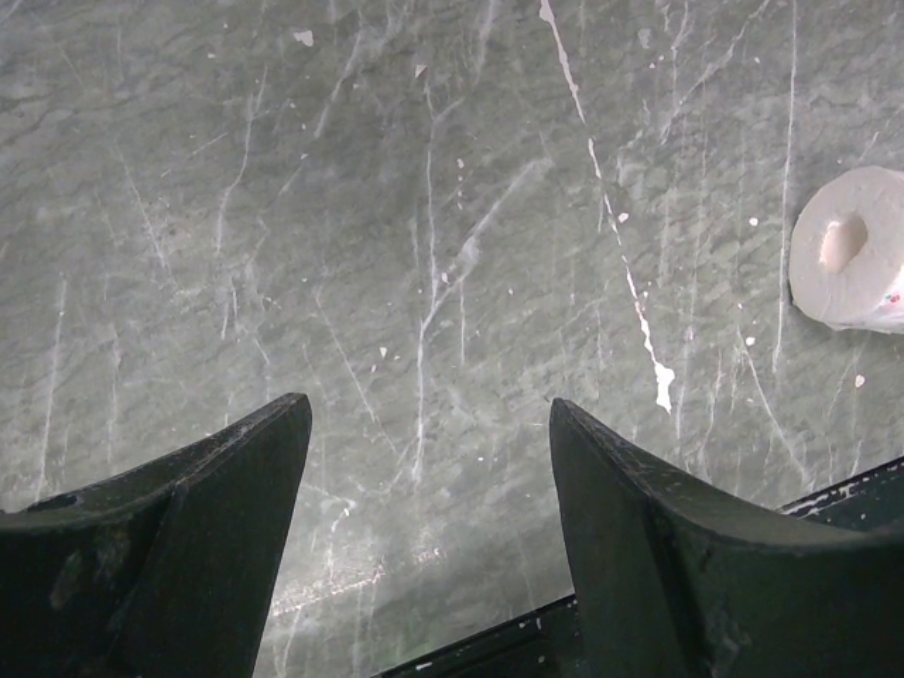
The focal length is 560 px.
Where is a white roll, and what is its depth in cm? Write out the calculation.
Location: (845, 267)
Edge pixels: (846, 174), (846, 328)
Apparent size = 328 - 174 = 154 px
Real size ≈ 11.1 cm
Distance = focal length * real size / apparent size = 560 * 11.1 / 154 = 40.4 cm
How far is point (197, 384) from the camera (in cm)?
36.0
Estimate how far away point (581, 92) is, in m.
0.412
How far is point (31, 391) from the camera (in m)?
0.342
